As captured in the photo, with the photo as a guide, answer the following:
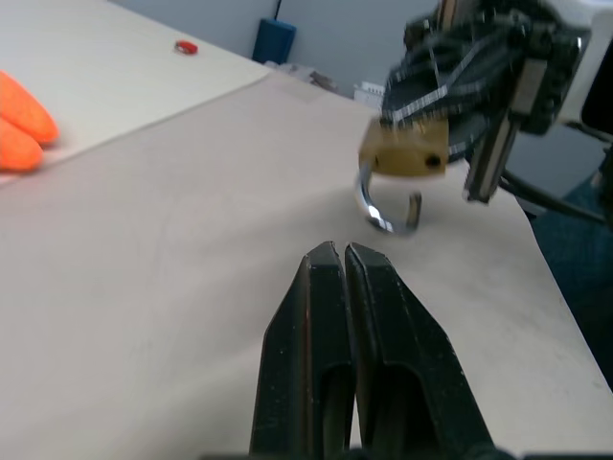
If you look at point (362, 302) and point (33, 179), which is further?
point (33, 179)

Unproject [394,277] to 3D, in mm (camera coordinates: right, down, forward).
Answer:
(18, 9, 76)

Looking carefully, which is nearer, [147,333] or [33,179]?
[147,333]

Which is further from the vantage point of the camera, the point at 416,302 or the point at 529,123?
the point at 529,123

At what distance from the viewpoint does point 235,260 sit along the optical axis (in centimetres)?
22.4

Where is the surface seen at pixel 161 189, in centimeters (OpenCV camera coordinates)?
(-10.0, -3.0, 26.1)

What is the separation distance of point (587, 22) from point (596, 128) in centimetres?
4.1

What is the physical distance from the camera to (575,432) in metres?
0.196

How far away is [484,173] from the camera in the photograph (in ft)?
0.554

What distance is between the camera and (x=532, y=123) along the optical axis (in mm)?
146

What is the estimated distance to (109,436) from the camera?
0.429ft

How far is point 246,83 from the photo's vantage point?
20.76 inches

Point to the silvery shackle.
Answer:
[383, 220]

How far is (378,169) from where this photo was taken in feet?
0.366

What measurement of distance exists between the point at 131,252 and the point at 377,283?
0.169 meters

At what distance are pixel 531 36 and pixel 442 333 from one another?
122 mm

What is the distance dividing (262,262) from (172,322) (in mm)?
70

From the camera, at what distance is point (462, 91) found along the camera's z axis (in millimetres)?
110
